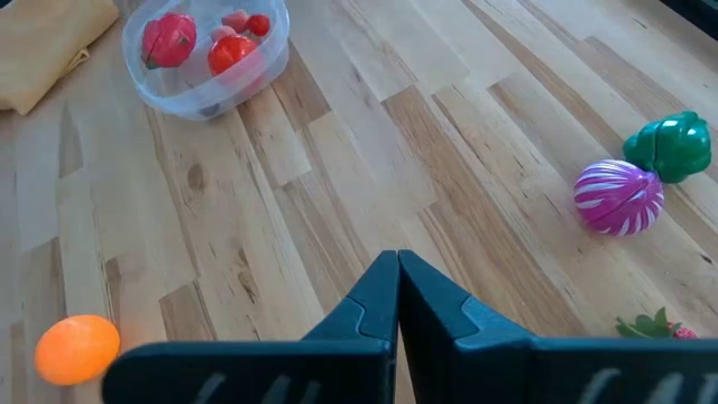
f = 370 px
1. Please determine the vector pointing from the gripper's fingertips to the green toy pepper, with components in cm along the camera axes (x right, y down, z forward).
(20.2, -5.6, 14.3)
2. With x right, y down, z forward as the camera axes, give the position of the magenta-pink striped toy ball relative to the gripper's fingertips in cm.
(16.3, -2.7, 13.6)
